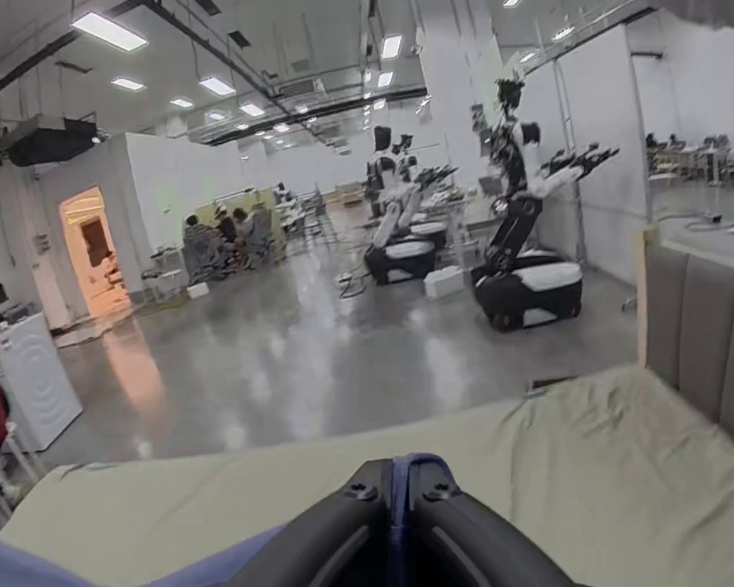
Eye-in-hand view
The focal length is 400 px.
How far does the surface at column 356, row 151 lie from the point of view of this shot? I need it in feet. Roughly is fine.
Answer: 24 ft
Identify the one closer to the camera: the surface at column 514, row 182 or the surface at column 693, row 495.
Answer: The surface at column 693, row 495
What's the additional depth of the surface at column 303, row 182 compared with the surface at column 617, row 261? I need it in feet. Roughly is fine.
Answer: 16 ft
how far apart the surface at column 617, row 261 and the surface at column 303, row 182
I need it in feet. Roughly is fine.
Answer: 20 ft
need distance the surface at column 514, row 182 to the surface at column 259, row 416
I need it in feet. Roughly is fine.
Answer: 7 ft
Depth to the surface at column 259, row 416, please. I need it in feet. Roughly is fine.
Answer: 7 ft
